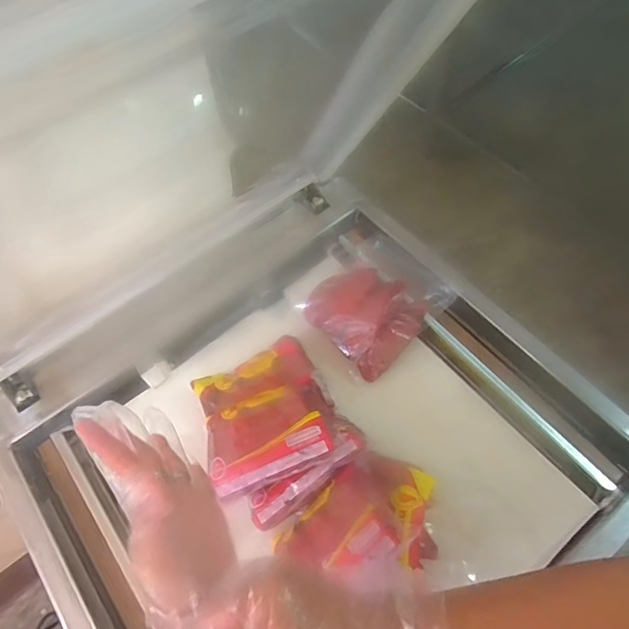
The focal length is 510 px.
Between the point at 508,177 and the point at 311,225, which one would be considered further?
the point at 508,177

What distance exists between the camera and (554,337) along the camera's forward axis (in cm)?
161.4

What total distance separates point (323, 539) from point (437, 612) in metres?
0.20

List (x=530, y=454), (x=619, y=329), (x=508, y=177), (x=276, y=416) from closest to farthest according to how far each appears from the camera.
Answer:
(x=276, y=416) → (x=530, y=454) → (x=619, y=329) → (x=508, y=177)

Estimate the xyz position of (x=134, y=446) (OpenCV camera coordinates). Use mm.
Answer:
(-132, 97, 369)

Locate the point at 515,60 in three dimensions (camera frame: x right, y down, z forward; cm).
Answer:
(66.2, -83.5, 166.2)

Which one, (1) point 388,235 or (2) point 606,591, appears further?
(1) point 388,235

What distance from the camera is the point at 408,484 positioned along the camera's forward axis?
0.49 metres

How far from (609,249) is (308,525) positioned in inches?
57.50

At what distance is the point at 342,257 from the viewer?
679mm

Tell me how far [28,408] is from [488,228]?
148.4cm

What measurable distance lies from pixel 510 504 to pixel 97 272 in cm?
52.4

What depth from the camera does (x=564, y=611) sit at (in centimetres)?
26.8

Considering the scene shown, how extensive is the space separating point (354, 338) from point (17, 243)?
373 mm

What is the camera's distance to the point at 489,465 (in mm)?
553

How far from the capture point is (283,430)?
0.49m

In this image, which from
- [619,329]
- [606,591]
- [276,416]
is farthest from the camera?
[619,329]

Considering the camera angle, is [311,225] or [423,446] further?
[311,225]

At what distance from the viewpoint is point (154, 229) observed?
1.986 feet

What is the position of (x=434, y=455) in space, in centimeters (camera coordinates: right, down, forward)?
(13.4, 15.7, 56.2)

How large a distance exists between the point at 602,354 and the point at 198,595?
1555 mm

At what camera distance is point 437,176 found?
1.97m

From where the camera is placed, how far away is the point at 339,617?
0.918 feet
